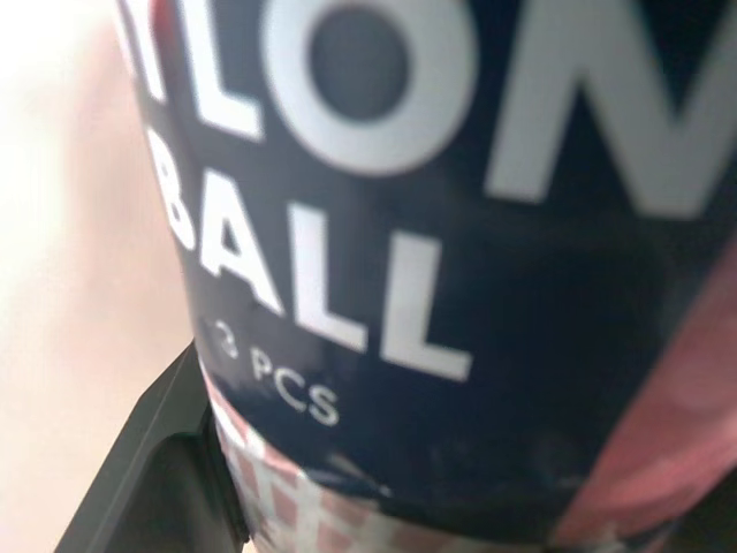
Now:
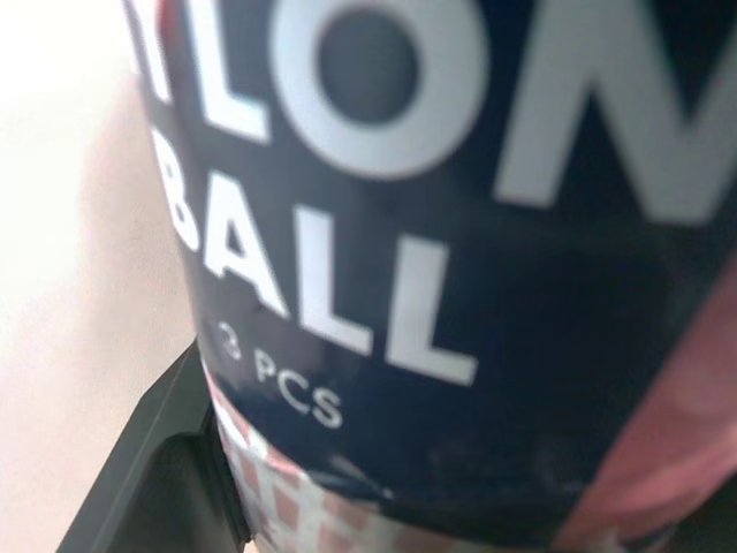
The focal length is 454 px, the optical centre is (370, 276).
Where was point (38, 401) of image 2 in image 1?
[39, 387]
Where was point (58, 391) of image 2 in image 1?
[58, 377]
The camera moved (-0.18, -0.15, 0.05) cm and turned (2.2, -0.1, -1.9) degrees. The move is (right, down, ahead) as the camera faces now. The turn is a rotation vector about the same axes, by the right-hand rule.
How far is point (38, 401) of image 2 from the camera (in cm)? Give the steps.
Match in image 1: (39, 387)
Lens distortion: small
With the camera's turn undone = (39, 387) rotated by (-2.2, 0.1, 1.9) degrees = (33, 394)
Parallax in y = 394 - 401 = -7 px, too small to triangulate
Depth ≈ 12.1 cm
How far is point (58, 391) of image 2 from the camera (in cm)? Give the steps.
Match in image 1: (58, 377)
Lens distortion: small
With the camera's turn undone = (58, 377) rotated by (-2.2, 0.1, 1.9) degrees = (53, 385)
Parallax in y = 385 - 391 = -6 px, too small to triangulate
Depth ≈ 12.2 cm
